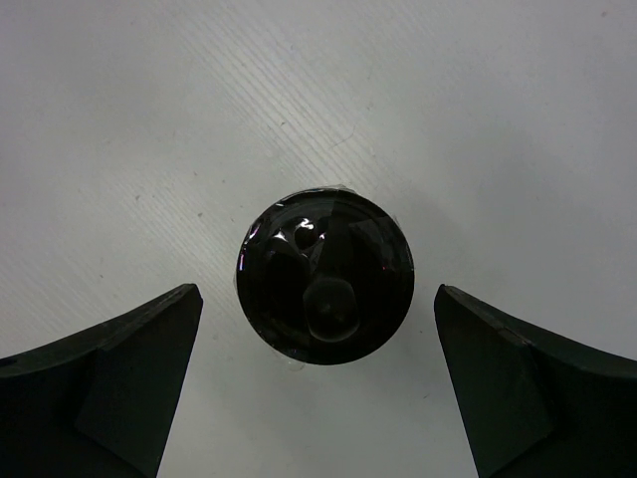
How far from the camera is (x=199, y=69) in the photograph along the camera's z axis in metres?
0.227

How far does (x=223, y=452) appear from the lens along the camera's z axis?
25.2cm

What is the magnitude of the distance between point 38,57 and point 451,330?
0.265 meters

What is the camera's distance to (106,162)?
0.232 meters

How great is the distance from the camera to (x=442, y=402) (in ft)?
0.818

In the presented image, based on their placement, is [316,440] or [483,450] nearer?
[483,450]

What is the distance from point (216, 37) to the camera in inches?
8.88

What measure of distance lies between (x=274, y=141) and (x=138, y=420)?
169 mm

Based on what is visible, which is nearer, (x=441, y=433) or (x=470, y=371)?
(x=470, y=371)

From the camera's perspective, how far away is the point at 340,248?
0.124 meters

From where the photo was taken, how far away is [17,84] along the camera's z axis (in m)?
0.227

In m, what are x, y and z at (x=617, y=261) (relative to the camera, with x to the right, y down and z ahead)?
(0.188, 0.015, 0.241)

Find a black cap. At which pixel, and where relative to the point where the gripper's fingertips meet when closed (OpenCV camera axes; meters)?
(326, 276), offset (0.004, -0.009, -0.026)

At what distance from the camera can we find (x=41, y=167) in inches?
9.14

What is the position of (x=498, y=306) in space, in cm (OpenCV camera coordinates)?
(11.4, 4.3, 24.3)

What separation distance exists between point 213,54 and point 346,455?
0.262m
